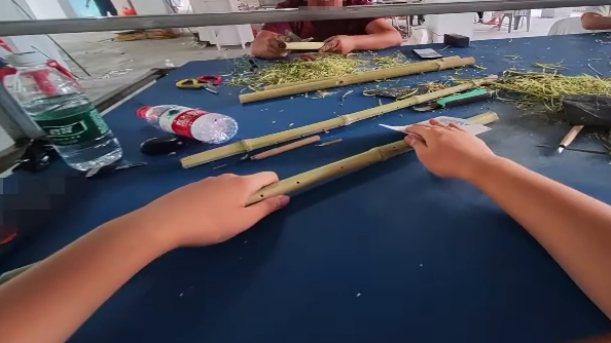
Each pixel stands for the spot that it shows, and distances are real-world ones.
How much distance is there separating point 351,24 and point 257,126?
0.99 metres

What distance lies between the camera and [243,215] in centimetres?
39.3

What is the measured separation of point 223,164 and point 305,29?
1.02 m

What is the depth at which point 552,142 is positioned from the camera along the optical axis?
0.44 m

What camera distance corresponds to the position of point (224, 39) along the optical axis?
5201mm

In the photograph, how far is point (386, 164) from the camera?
0.47 m

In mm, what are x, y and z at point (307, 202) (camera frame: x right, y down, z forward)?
(6, 47, 439)

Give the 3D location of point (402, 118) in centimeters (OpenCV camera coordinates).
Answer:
(17.8, -12.5, 58.7)

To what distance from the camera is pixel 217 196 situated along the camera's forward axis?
38.6cm

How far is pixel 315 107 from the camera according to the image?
700mm

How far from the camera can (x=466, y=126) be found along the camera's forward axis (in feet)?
1.57

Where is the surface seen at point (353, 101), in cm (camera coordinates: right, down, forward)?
(9.7, -19.4, 69.2)

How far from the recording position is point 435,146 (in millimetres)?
399

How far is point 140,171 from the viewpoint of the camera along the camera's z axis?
0.59m

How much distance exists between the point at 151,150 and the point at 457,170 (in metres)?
0.49
